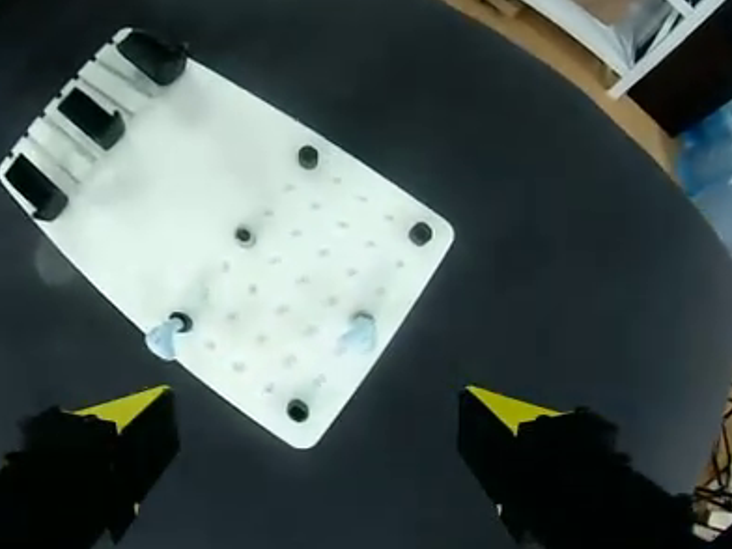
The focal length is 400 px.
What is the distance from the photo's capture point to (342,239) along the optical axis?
224mm

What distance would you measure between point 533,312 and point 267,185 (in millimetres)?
184

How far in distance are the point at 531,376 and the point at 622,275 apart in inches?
4.44

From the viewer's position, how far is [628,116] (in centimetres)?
124.2

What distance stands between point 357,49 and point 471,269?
6.90 inches

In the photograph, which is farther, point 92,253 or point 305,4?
point 305,4

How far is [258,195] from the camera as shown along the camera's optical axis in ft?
0.726

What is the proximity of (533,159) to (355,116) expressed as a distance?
0.426 ft

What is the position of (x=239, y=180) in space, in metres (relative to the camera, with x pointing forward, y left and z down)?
(0.221, 0.074, -0.056)

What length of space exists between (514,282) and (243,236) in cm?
16.7

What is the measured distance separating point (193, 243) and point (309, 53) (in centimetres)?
15.7

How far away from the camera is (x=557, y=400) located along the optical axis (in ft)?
0.768

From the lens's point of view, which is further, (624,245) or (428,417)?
(624,245)

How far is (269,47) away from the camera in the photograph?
0.245 metres

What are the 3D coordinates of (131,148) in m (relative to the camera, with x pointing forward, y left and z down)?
(0.213, 0.150, -0.081)

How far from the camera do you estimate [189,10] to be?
0.242m

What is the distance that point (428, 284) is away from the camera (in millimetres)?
232

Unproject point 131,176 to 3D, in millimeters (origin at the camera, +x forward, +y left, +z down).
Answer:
(211, 146, -61)

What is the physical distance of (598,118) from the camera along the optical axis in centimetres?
28.0

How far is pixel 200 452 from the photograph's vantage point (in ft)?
0.650

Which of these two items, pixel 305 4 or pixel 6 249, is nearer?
pixel 6 249
